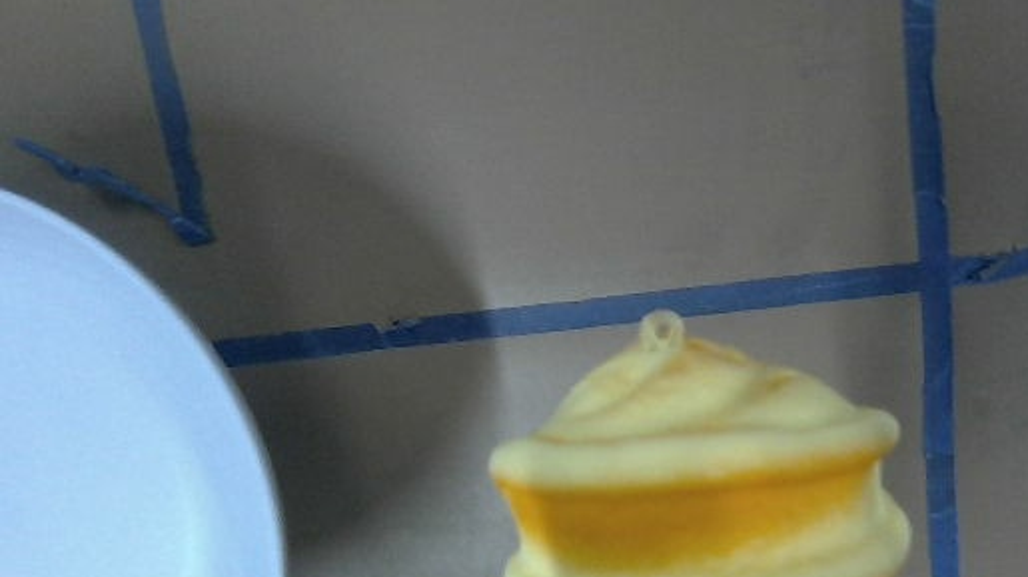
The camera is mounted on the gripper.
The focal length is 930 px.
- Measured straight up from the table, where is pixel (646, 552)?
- It's 18.7 centimeters up.
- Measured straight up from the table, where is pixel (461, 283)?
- Its height is 0.0 centimeters.
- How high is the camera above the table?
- It's 31.5 centimeters up.
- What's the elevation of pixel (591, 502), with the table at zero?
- It's 18.7 centimeters up.
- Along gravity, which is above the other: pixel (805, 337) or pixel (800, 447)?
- Pixel (800, 447) is higher.
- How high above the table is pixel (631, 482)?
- Its height is 18.7 centimeters.
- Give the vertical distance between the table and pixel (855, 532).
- Its height is 17.9 centimeters.
